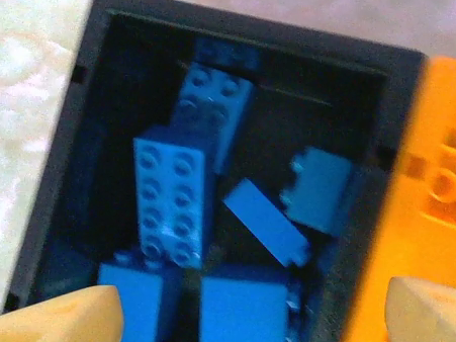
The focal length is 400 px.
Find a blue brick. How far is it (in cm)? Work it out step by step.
Location: (250, 205)
Edge pixels: (234, 188), (305, 263)
Apparent span = sqrt((305 - 234)**2 + (263 - 188)**2) = 103 px
Physical span ~ 4.5 cm
Depth = focal length * physical span / apparent span = 400 * 4.5 / 103 = 17.5 cm
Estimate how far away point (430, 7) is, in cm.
19.5
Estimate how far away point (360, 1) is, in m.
0.202
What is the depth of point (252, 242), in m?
0.205
